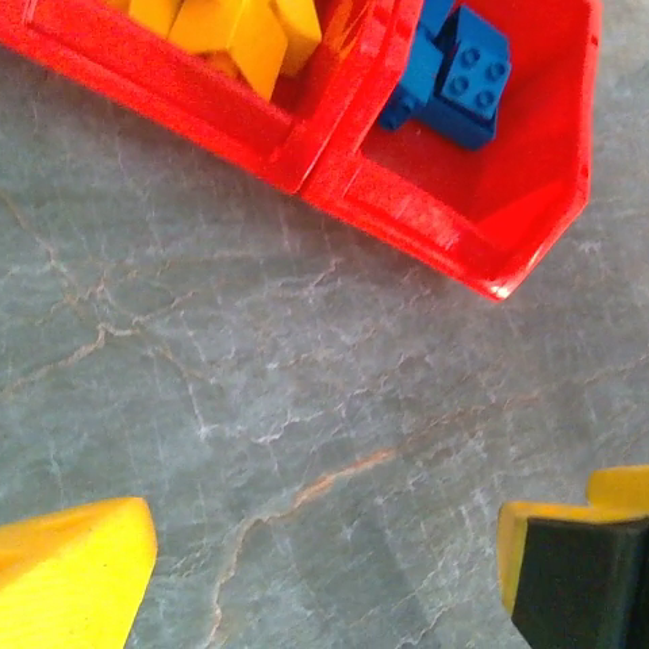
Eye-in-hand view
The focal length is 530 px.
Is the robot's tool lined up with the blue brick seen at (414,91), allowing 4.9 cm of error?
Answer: no
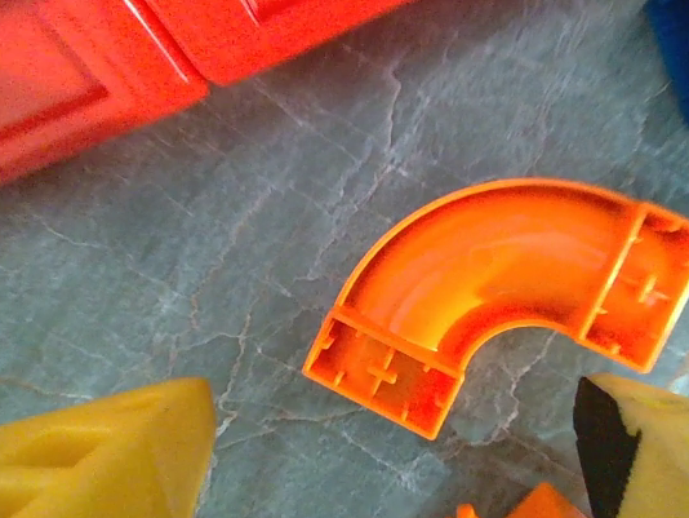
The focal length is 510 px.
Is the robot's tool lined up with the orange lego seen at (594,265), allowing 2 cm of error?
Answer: no
